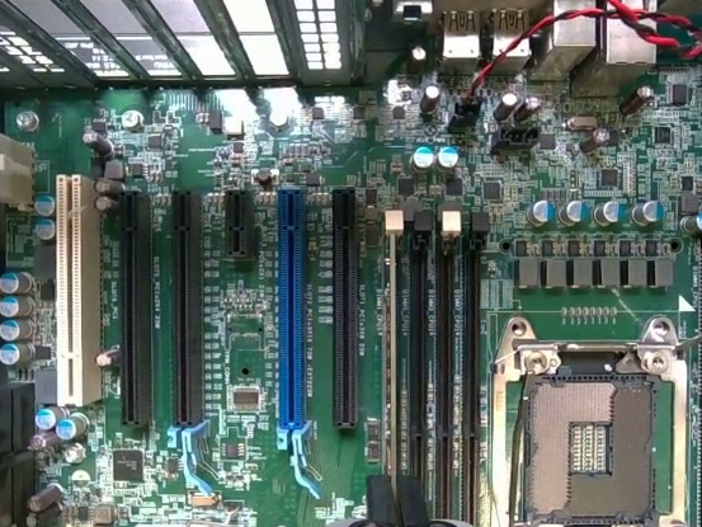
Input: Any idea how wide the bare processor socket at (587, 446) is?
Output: It measures about 50 millimeters.
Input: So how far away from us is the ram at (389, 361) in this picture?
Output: 194 millimeters.
